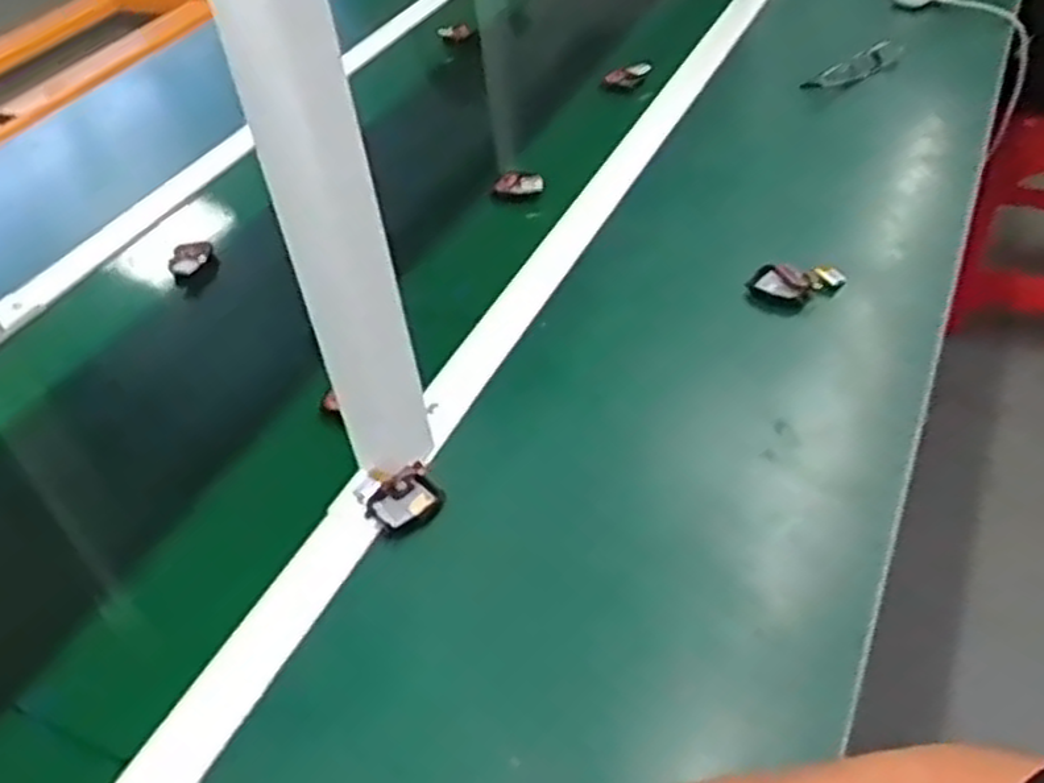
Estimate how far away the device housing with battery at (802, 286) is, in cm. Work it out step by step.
Edges: (745, 284), (841, 288)
Actual size ≈ 7.6 cm
Size in the image = √((841 - 745)² + (288 - 284)²) = 96 px
Focal length ≈ 940 px
Distance = focal length · actual size / size in the image = 940 · 7.6 / 96 = 74.4 cm
